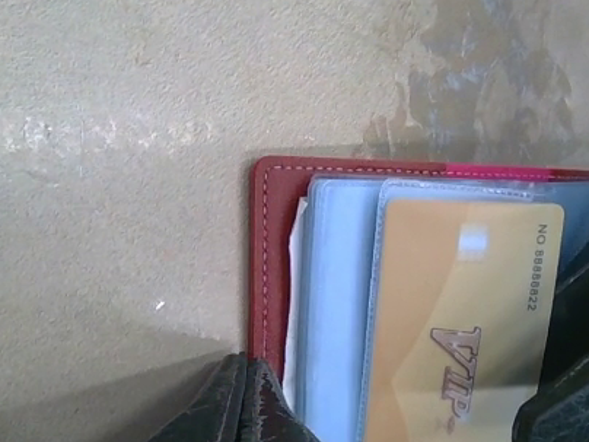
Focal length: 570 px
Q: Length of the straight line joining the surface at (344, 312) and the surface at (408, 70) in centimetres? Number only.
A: 8.2
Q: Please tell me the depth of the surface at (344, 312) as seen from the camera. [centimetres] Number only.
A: 15.1
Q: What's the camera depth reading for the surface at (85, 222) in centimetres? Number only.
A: 12.4
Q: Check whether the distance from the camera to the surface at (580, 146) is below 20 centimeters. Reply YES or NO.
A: NO
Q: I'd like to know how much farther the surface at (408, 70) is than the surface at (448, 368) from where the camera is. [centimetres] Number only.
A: 2.6
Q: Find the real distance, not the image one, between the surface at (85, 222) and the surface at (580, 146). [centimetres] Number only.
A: 21.6
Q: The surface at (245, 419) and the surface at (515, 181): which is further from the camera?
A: surface at (515, 181)
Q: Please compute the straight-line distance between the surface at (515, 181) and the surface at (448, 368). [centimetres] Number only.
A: 6.0
